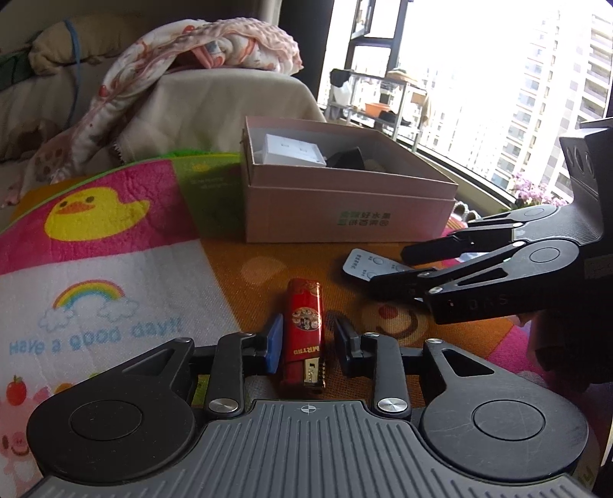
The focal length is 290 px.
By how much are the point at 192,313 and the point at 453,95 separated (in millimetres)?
2561

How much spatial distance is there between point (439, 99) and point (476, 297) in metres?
2.53

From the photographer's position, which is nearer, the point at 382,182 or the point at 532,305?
the point at 532,305

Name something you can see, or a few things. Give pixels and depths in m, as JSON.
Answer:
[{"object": "open pink cardboard box", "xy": [345, 215], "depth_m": 0.231}, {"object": "red lighter", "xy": [305, 330], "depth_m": 0.142}, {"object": "play mat", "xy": [115, 238], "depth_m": 0.206}]

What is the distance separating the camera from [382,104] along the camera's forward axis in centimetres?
219.0

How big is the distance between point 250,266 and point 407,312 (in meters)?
0.12

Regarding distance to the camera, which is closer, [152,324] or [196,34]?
[152,324]

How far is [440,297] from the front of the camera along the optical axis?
134 mm

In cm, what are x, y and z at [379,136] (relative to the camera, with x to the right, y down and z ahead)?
(10.3, -16.6, 37.5)

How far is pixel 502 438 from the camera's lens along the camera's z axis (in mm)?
41

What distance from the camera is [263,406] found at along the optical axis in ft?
0.20

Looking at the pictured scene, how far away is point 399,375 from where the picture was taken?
0.240 feet

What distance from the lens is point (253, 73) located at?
1.270ft

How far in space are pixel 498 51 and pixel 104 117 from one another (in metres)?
2.54

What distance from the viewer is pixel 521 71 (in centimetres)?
137.1

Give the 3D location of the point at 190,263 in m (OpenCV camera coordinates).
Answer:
(-0.085, 0.008, 0.199)

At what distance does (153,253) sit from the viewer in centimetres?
20.0

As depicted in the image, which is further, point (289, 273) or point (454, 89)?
point (454, 89)
